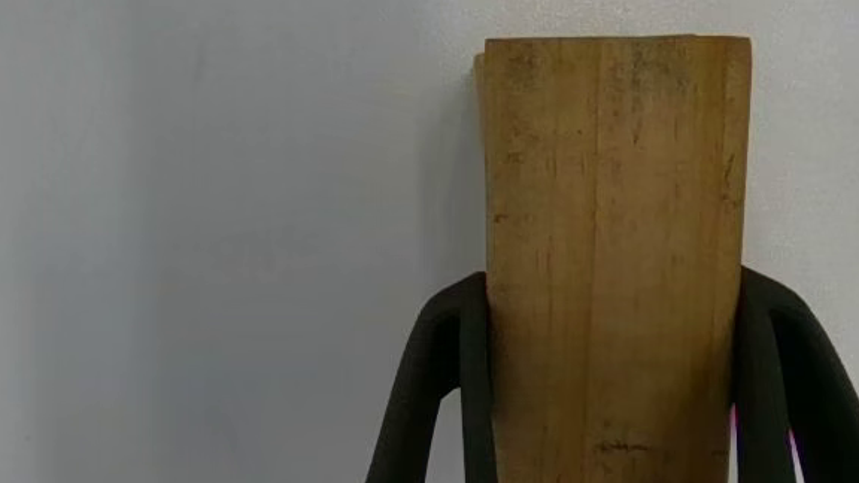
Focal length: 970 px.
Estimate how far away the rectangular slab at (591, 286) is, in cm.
11.5
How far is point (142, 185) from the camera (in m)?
0.179
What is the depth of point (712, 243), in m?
0.111
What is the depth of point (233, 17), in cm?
17.6
